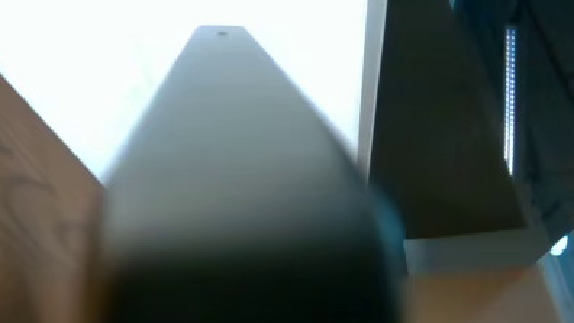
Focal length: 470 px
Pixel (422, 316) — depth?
1.072 meters.
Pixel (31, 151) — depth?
0.473 meters.
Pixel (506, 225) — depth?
1.178 meters.
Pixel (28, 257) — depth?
0.445 meters.
